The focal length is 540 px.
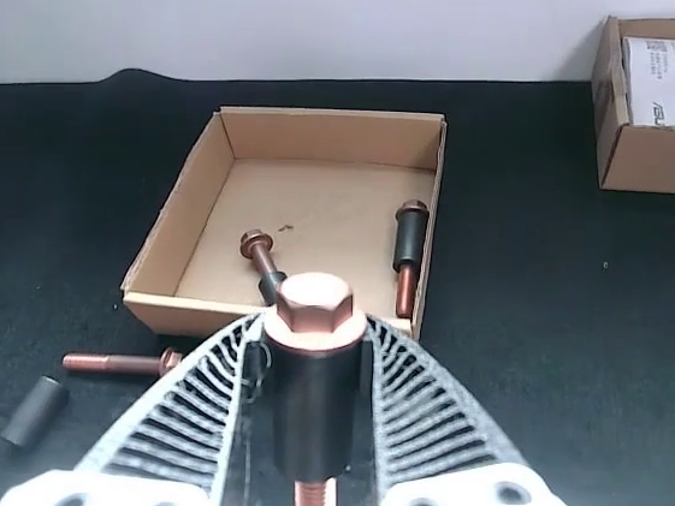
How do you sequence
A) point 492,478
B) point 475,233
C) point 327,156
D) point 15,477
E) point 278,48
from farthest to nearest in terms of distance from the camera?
point 278,48, point 327,156, point 475,233, point 15,477, point 492,478

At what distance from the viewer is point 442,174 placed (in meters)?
0.376

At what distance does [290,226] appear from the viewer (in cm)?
36.6

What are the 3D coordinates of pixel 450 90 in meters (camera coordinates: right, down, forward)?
(0.091, -0.131, 0.434)

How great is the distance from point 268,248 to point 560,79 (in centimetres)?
26.5

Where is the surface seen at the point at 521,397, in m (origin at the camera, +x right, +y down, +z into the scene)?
(0.093, 0.073, 0.274)

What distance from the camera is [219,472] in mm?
83

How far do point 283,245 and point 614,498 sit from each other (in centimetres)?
22.7

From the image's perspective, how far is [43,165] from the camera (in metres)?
0.448

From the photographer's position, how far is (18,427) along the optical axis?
28.6 centimetres

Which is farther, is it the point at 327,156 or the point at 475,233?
the point at 327,156

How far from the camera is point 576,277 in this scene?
1.025 feet

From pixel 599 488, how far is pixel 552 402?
43 mm

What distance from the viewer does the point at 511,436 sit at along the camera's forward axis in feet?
0.862

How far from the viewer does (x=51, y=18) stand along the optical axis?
0.467m

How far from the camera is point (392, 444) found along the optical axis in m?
0.089

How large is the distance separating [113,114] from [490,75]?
1.059 ft

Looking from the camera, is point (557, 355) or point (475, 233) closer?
point (557, 355)

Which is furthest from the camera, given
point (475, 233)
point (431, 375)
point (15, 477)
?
point (475, 233)

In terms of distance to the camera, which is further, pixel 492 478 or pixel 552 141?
pixel 552 141

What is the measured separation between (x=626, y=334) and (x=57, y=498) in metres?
0.285

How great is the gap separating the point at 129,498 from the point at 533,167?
13.77 inches

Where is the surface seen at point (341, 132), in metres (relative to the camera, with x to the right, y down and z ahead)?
(0.002, -0.083, 0.371)
